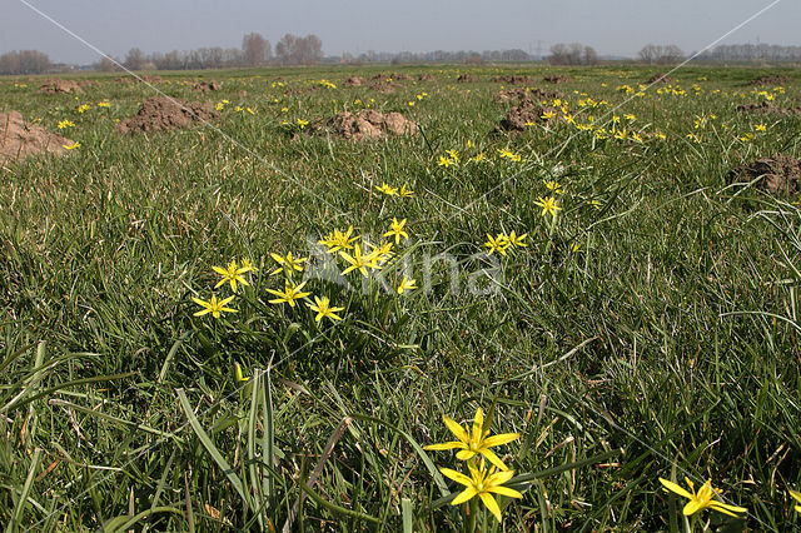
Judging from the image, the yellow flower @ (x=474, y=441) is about 0.030 meters long.
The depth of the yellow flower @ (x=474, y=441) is 0.195 meters.
